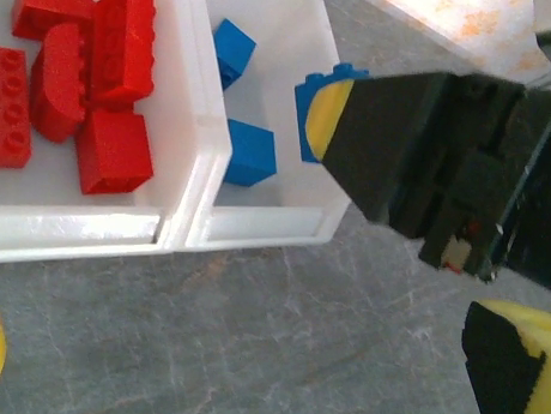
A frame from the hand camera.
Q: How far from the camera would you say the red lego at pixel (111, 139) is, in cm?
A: 25.8 cm, roughly.
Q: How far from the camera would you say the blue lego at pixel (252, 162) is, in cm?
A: 30.9 cm, roughly.
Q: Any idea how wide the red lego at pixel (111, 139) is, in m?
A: Somewhere near 0.041 m.
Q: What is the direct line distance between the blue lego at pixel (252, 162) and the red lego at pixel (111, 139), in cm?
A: Straight line: 9.5 cm.
